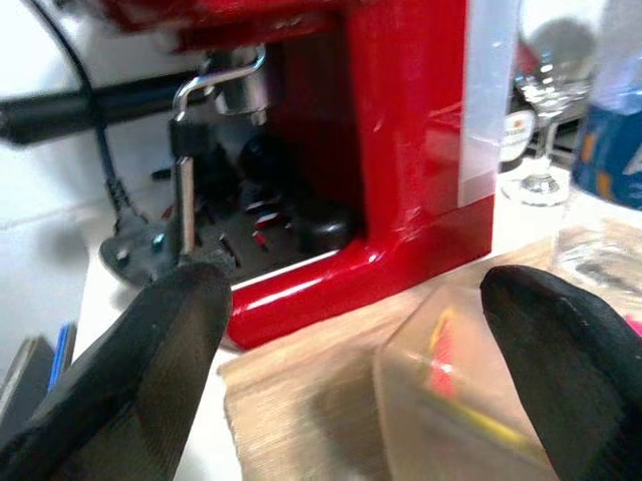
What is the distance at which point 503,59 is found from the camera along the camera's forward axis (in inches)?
9.16

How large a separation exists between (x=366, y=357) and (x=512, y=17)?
207 millimetres

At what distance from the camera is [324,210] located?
27.4cm

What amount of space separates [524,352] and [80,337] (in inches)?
11.82

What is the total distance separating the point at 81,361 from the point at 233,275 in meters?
0.202

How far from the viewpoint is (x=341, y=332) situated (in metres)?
0.253

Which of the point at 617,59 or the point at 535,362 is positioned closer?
the point at 535,362

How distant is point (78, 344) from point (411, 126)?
26.5 cm

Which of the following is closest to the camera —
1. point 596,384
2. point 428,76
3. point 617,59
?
point 596,384

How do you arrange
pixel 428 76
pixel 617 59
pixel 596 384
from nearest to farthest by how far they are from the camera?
1. pixel 596 384
2. pixel 617 59
3. pixel 428 76

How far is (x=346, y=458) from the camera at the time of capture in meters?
0.189

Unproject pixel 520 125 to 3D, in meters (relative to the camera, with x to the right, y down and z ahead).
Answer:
(0.164, -0.104, 0.348)

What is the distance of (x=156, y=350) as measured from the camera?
0.063m

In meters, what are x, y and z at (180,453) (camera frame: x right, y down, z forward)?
(-0.026, 0.037, 0.072)

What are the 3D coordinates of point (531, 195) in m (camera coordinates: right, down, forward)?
(0.183, -0.045, 0.368)

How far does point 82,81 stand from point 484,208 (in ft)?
0.913

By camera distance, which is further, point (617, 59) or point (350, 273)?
point (350, 273)

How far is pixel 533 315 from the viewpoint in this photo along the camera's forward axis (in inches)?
3.11

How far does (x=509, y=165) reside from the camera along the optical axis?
393mm

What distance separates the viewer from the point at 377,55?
0.656 feet

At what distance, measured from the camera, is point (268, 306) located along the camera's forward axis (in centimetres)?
24.2

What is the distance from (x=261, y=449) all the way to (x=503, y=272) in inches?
6.24
